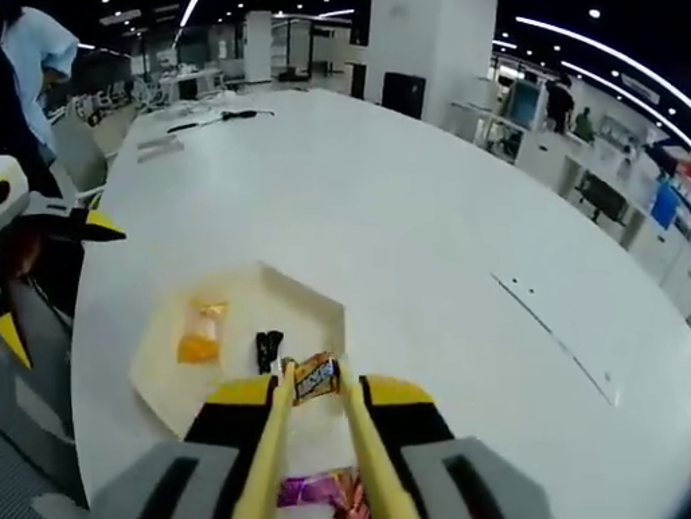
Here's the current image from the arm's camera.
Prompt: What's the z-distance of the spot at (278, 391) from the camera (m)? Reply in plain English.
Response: The distance between the lens and the spot at (278, 391) is 0.090 m.

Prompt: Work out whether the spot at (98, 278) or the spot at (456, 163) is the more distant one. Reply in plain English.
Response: Of the spot at (98, 278) and the spot at (456, 163), the one with the larger depth is the spot at (456, 163).

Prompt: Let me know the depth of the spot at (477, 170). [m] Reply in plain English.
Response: The spot at (477, 170) has a depth from the camera of 0.735 m.

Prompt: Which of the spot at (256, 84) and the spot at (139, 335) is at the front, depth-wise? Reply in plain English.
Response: Of the spot at (139, 335) and the spot at (256, 84), the one nearer the lens is the spot at (139, 335).

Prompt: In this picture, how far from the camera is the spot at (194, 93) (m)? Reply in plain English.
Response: From the lens, the spot at (194, 93) is about 3.830 m away.

